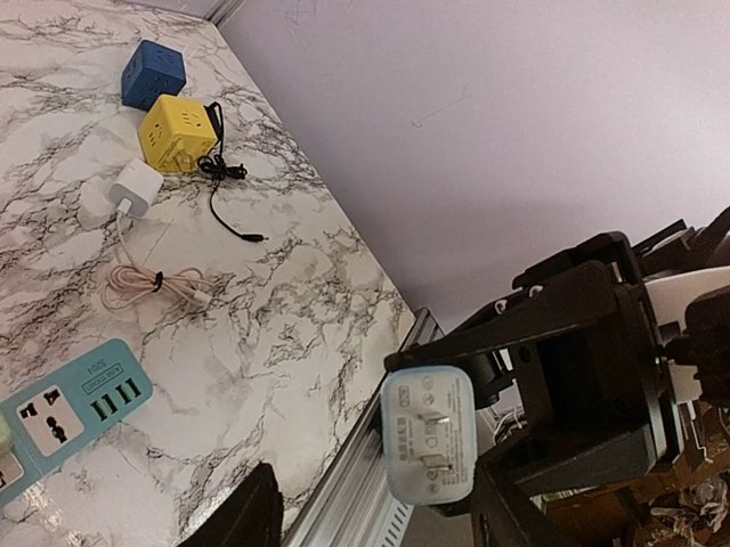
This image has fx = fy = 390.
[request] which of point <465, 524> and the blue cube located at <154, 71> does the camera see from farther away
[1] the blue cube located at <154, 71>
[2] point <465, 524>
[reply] [2]
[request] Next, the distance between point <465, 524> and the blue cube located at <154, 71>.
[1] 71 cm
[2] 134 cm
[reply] [1]
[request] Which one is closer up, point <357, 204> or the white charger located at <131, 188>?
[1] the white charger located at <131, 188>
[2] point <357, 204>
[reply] [1]
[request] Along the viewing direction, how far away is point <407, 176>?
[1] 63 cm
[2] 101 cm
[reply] [1]
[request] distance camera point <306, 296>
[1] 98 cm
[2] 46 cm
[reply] [2]
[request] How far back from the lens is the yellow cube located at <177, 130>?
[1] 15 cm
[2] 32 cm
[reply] [2]
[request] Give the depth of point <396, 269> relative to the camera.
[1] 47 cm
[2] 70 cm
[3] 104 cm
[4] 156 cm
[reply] [2]
